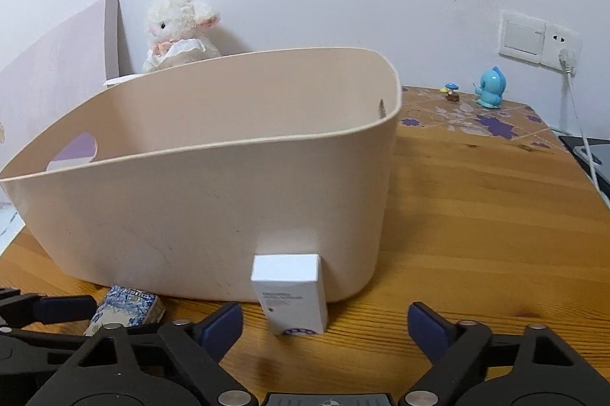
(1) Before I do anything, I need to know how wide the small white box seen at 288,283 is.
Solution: 3.2 centimeters
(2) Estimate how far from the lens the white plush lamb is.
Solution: 41.4 centimeters
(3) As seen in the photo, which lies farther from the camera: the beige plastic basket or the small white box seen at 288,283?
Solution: the small white box
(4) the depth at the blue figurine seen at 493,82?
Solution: 43.1 centimeters
